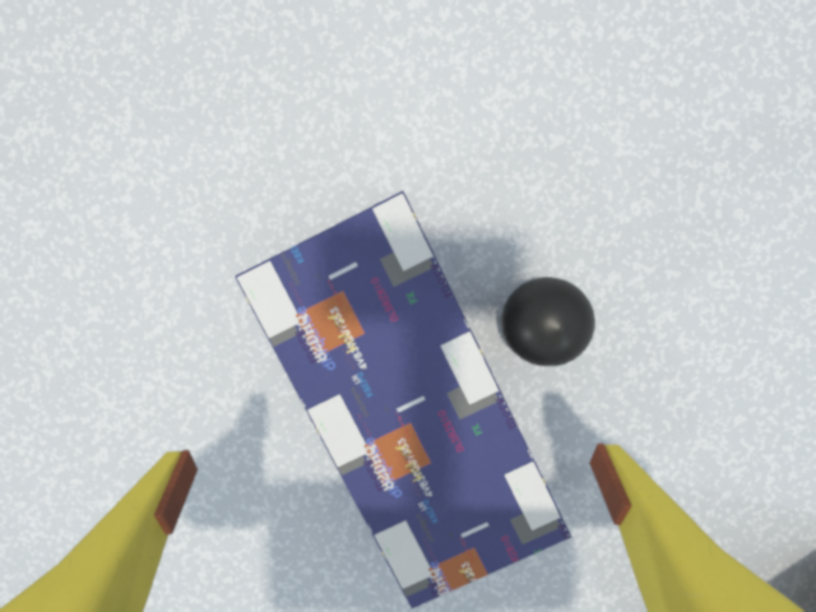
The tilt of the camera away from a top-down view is 6°.
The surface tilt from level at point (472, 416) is 0°.
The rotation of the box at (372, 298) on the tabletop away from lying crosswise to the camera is 64°.
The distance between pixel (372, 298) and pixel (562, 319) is 66 mm.
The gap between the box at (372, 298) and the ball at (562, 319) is 11 mm.
